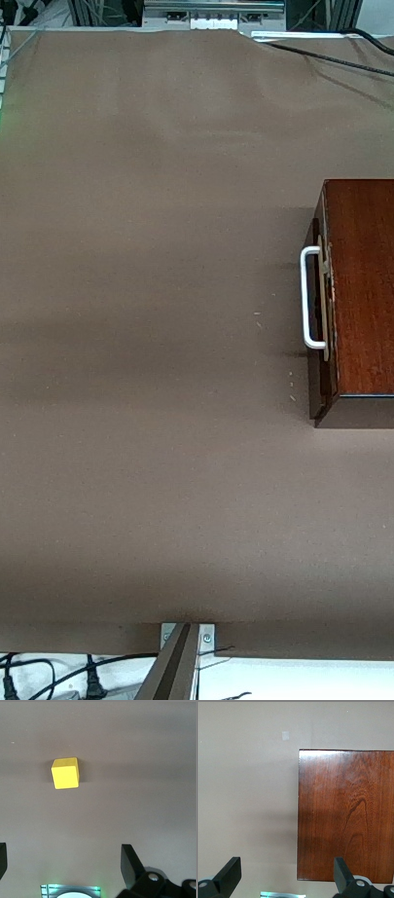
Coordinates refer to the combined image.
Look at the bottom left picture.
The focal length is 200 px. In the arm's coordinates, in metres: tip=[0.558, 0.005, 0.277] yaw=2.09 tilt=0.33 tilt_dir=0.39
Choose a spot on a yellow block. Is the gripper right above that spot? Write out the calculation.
Yellow block: pixel (65, 773)
Going straight down, the gripper lands at: (77, 750)
Gap right in the image ≈ -0.022 m
Gap up in the image ≈ -0.033 m
Image right, in the arm's axes = (cos(yaw), sin(yaw)) = (cos(2.09), sin(2.09)) = (-0.496, 0.868)
Image up, in the arm's axes = (-sin(yaw), cos(yaw)) = (-0.868, -0.496)
Move = gap right × image right + gap up × image up = -0.022 × (-0.496, 0.868) + (-0.033) × (-0.868, -0.496) = (0.040, -0.003) m
New position = tip + move = (0.558, 0.005) + (0.040, -0.003) = (0.598, 0.002) m
Distance to move = √(0.040² + (-0.003)²) = 0.040 m
Lined up (within 0.02 m)? 0.040 ≥ 0.02, so no
